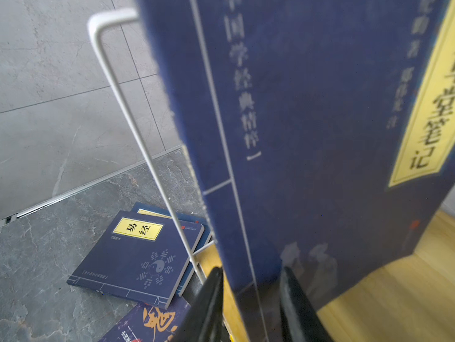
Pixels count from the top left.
Q: what sideways move puts the gripper in line with the yellow label at pixel 134,228?
[1] right by 23 cm [2] left by 23 cm
A: [2] left by 23 cm
Q: How far ahead along the tool axis is the yellow label at pixel 134,228 from the TCP?
[1] 23 cm [2] 34 cm
A: [1] 23 cm
Q: What's the sideways correction so the jaws line up with the outer navy book at pixel 343,84?
[1] right by 3 cm [2] left by 3 cm
A: [1] right by 3 cm
